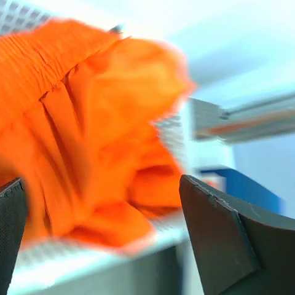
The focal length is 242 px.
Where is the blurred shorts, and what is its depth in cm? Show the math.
Pixel: (83, 141)
Opposite edges: (48, 236), (58, 20)
Size in pixels = sqrt((58 - 48)^2 + (236 - 20)^2) = 216 px
Real size ≈ 16.3 cm
Depth = focal length * real size / size in pixels = 242 * 16.3 / 216 = 18.3 cm
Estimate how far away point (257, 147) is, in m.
0.660
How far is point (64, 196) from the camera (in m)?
0.171
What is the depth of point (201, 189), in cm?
11.6
